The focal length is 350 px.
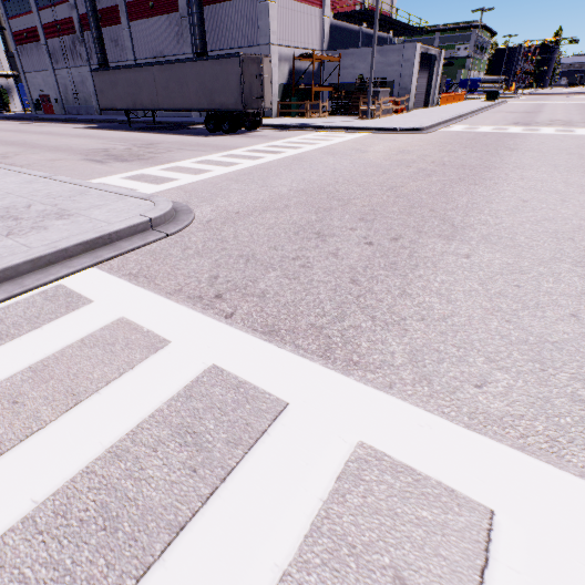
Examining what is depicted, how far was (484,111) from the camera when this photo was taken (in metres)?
31.5

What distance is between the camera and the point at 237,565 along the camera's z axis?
1920 millimetres

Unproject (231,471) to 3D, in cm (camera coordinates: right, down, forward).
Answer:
(-41, 116, 236)

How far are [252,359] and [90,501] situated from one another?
1.55m

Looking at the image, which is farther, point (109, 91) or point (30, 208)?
point (109, 91)

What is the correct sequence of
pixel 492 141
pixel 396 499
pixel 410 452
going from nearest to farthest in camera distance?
pixel 396 499 < pixel 410 452 < pixel 492 141

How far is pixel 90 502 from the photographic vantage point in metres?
2.17

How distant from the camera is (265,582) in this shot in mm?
1864

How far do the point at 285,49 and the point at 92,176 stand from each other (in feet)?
74.3

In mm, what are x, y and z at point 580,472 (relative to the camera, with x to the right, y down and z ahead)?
(1802, 1125, 2407)

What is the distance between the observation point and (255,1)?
78.1 ft

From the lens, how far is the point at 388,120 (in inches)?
900

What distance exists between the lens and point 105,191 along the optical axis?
770 centimetres

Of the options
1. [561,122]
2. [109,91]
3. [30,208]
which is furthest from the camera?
[109,91]

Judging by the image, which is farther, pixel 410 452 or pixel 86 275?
pixel 86 275

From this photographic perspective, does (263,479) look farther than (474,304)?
No

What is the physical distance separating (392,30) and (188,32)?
25651 millimetres

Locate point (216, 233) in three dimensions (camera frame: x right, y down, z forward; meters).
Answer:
(-1.34, -1.05, 6.10)

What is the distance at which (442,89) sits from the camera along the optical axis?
63624 mm

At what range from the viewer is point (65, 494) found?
7.23 ft

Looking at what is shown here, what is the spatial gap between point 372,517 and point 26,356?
3.30 m

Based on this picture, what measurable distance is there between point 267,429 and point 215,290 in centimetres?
215

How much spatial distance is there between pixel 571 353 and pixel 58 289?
18.5 feet
